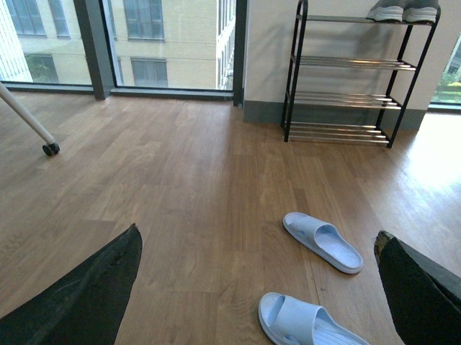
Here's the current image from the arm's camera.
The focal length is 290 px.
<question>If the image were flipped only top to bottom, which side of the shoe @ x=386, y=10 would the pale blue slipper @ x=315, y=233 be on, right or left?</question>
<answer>left</answer>
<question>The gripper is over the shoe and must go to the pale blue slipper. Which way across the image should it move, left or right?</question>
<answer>left</answer>
